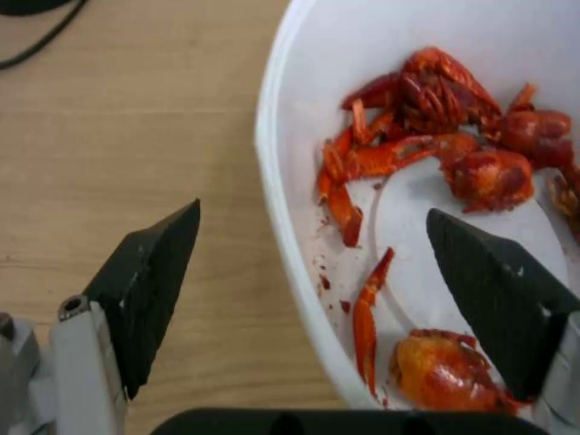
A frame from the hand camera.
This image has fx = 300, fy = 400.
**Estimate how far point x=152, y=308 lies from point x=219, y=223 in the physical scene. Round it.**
13 centimetres

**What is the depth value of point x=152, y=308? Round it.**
9 centimetres

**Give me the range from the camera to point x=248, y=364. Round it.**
18 centimetres

